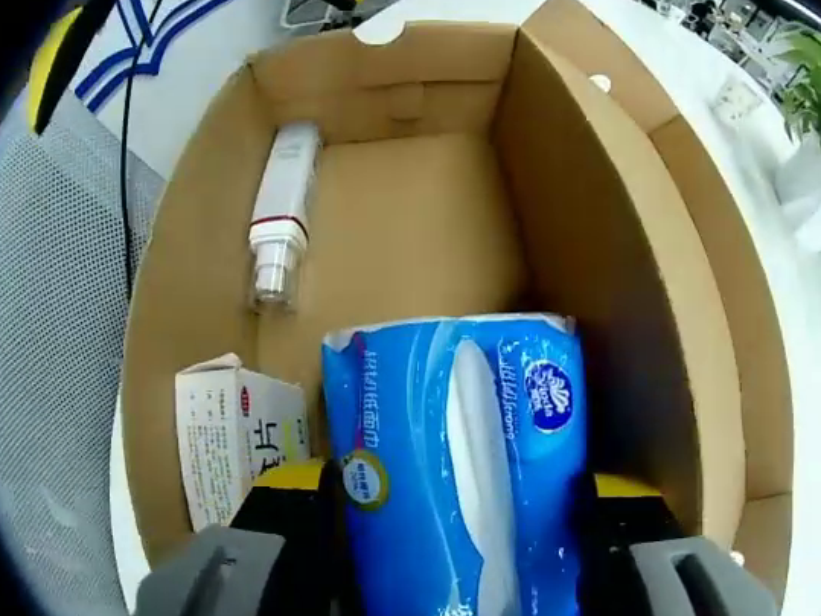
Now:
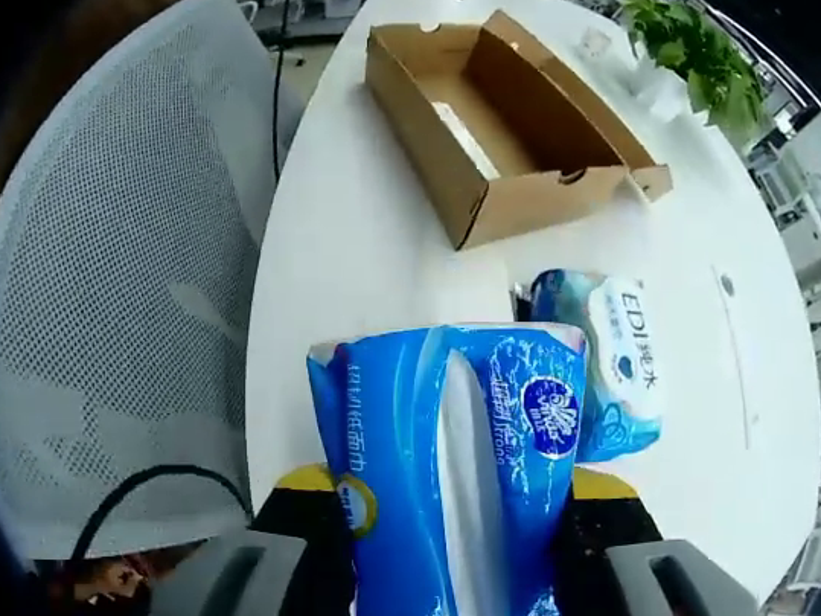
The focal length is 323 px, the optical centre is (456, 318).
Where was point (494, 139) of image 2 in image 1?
hidden
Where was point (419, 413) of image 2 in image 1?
moved
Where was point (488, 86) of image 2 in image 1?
[514, 186]
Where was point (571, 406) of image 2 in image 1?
on the gripper
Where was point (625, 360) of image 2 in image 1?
out of view
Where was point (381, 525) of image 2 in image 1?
on the gripper
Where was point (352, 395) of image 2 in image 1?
on the gripper
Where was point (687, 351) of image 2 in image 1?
out of view
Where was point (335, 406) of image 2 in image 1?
on the gripper
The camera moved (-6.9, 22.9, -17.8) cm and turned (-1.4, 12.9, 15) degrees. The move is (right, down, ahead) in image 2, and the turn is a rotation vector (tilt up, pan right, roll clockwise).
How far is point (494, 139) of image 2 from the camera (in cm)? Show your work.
In image 1: hidden, so can't triangulate
Depth ≈ 32.9 cm
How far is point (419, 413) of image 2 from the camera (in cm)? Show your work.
In image 1: it moved, so can't triangulate
Depth ≈ 7.9 cm
